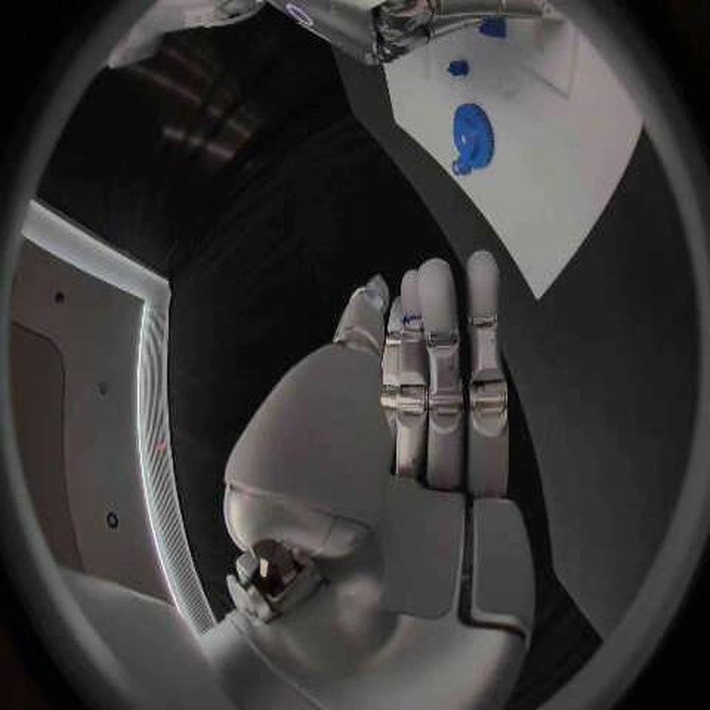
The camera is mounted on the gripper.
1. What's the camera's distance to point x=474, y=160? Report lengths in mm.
I'd say 152 millimetres.
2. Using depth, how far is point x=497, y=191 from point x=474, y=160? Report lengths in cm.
3.8 centimetres
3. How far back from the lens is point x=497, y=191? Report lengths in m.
I'd estimate 0.158 metres.
